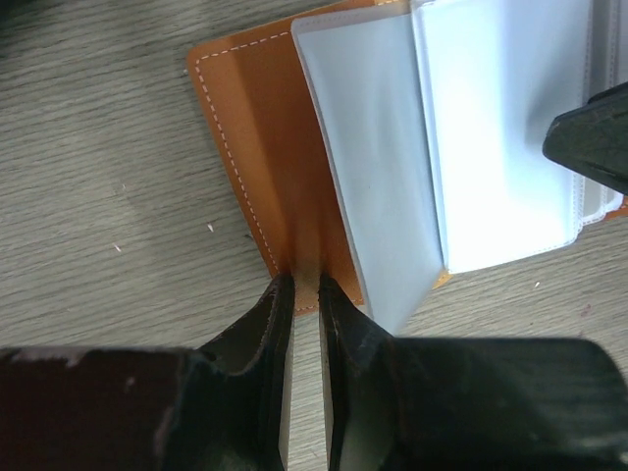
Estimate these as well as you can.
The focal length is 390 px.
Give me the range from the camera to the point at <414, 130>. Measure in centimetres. About 13.0 cm.
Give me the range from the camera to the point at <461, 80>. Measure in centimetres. About 12.4 cm.
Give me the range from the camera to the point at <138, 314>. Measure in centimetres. About 15.1 cm.
